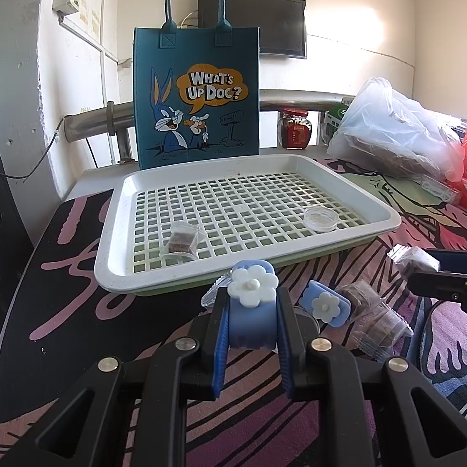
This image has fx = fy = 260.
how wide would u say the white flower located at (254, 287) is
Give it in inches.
About 0.9 in.
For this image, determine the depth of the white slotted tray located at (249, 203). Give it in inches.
About 13.1 in.
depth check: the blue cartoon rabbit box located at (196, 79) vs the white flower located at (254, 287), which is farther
The blue cartoon rabbit box.
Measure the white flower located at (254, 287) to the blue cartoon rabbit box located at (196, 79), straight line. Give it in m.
About 0.475 m.
